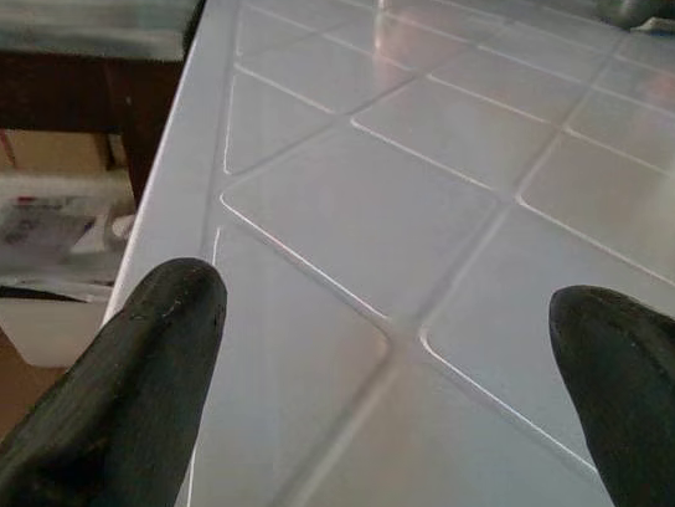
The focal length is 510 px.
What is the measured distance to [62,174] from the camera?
0.934m

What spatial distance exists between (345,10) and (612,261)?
379mm

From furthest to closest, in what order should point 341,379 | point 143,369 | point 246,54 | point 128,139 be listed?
point 128,139 → point 246,54 → point 341,379 → point 143,369

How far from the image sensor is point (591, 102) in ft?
1.181

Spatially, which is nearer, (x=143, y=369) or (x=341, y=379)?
(x=143, y=369)

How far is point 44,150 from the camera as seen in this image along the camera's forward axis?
36.11 inches

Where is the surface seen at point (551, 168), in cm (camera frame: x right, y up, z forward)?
(11.7, 4.7, 27.1)

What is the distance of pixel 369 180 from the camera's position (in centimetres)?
24.2

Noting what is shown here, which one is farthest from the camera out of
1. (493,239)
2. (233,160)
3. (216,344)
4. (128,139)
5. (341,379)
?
(128,139)

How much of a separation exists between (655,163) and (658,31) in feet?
1.191

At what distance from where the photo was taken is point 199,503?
4.62 inches

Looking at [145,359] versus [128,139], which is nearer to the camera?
[145,359]

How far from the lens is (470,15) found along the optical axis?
1.704ft

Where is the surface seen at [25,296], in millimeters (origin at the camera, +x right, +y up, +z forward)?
(-505, -70, 827)

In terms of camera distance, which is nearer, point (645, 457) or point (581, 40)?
point (645, 457)

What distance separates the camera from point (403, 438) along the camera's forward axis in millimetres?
136

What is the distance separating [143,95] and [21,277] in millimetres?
556

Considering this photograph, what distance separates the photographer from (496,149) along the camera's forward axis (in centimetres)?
28.2

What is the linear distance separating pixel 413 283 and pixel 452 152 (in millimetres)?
116

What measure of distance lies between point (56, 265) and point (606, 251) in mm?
833

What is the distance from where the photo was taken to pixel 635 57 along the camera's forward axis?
0.468m

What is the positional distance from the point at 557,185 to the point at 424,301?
124 millimetres

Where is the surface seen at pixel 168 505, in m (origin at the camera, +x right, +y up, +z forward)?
(-0.025, -0.037, 0.074)
